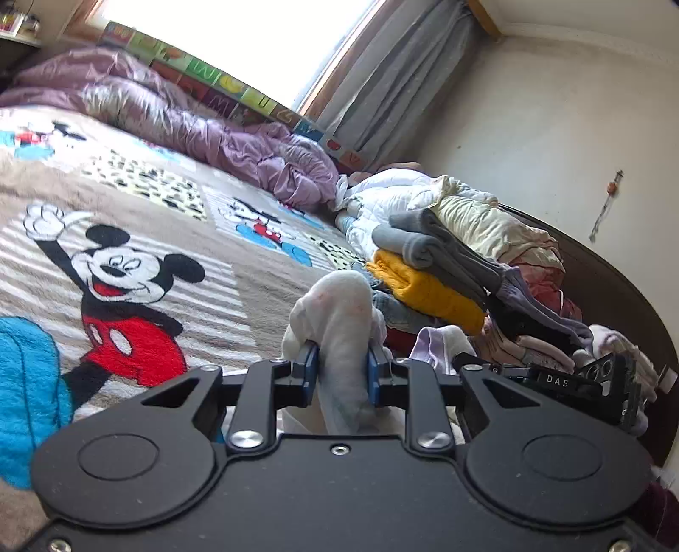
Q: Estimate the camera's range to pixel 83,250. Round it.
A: That's 10 in.
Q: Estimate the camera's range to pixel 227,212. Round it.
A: That's 27 in.
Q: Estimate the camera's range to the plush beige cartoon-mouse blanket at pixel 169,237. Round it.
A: That's 16 in.
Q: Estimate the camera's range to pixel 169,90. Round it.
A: That's 42 in.
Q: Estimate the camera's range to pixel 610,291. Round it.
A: That's 37 in.
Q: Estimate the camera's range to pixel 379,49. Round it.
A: That's 61 in.
